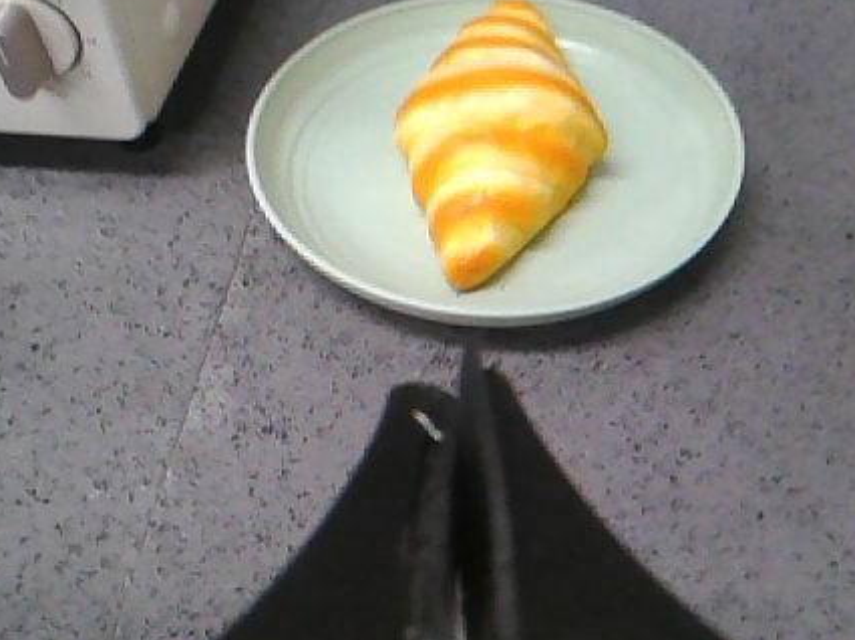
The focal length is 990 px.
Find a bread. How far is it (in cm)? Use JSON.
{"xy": [501, 133], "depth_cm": 36.7}
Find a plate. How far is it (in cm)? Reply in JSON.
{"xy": [326, 164], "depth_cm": 41.4}
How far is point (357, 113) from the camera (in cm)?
43.6
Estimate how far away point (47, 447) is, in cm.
32.6
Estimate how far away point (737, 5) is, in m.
0.503
